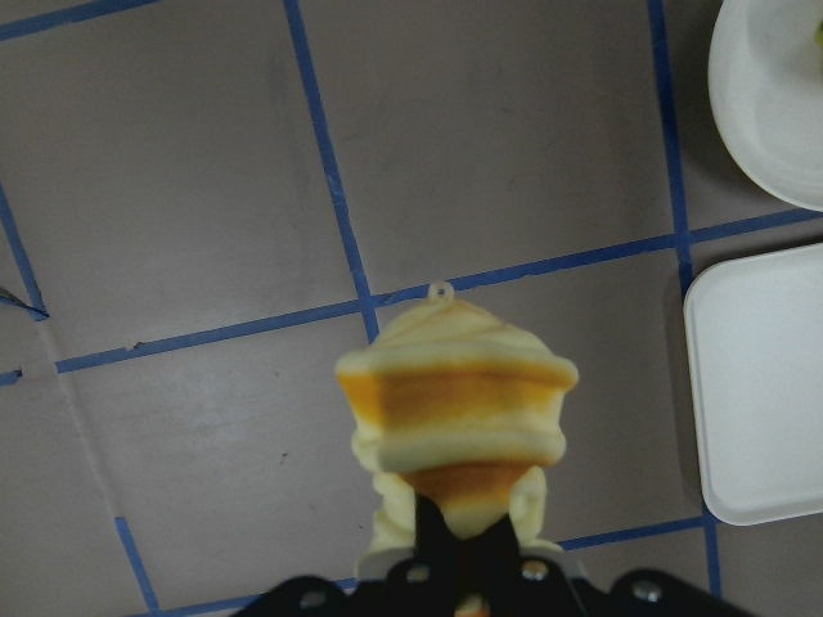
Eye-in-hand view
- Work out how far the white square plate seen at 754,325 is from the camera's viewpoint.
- about 45.3cm
